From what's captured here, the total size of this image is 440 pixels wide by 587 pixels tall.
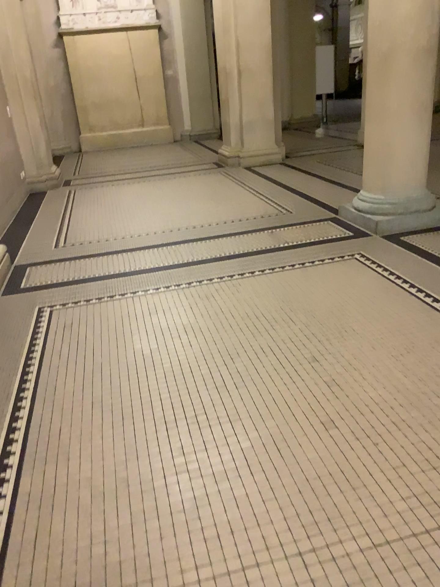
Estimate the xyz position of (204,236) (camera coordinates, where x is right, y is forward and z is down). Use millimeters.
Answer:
(-138, 4488, -467)

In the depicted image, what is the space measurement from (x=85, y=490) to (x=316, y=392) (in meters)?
1.06

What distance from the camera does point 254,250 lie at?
4.09 m

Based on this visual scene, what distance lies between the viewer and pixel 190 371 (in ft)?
8.07

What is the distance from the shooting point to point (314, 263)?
3686 mm

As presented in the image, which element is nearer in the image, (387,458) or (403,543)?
(403,543)

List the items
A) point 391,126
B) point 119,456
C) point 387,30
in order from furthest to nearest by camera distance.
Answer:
1. point 391,126
2. point 387,30
3. point 119,456

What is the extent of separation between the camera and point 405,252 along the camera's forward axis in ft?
12.2

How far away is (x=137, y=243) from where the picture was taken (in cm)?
447

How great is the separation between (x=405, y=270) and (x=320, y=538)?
7.57 feet

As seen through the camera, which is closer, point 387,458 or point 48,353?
point 387,458

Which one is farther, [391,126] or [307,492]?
[391,126]

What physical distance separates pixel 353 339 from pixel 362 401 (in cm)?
55

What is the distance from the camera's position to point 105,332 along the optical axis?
2.96 m

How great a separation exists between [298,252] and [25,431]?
98.4 inches

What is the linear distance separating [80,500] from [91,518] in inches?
4.2

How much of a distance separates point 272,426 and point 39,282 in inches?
99.7

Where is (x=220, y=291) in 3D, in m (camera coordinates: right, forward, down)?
(0.01, 3.39, 0.03)

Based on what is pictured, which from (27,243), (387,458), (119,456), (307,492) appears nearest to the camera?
(307,492)

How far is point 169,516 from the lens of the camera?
1.64 metres

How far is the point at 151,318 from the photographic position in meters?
3.10

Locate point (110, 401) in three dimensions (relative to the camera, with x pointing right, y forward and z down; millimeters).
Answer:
(-509, 2281, 533)

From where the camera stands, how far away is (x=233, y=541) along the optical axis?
1.53 metres
